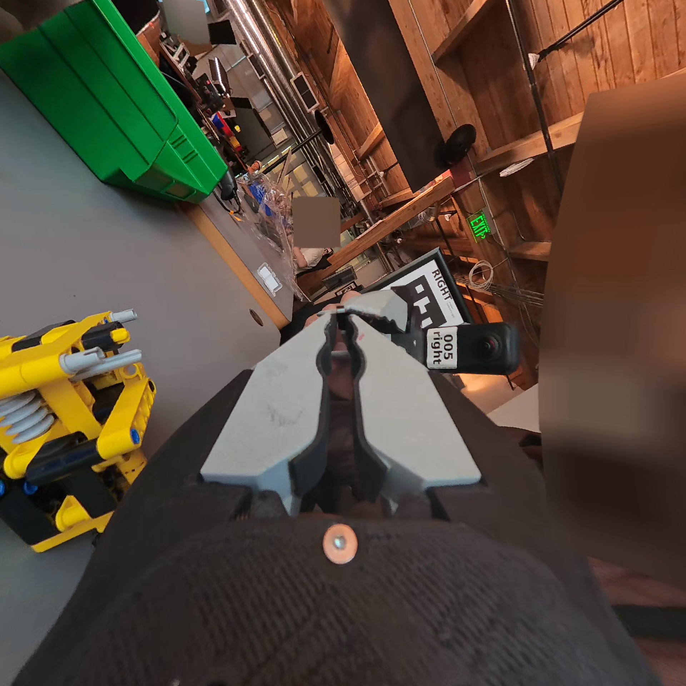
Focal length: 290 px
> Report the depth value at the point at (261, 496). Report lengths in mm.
About 60 millimetres from the camera.
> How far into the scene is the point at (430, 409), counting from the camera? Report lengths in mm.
Estimated at 81 millimetres.
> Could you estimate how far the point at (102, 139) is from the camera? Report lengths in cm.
It's 27.4 centimetres away.
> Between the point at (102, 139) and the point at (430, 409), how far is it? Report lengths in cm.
The distance is about 38.4 centimetres.
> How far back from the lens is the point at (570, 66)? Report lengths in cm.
Roughly 231.4 centimetres.
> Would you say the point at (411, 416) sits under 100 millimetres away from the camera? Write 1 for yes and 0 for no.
1
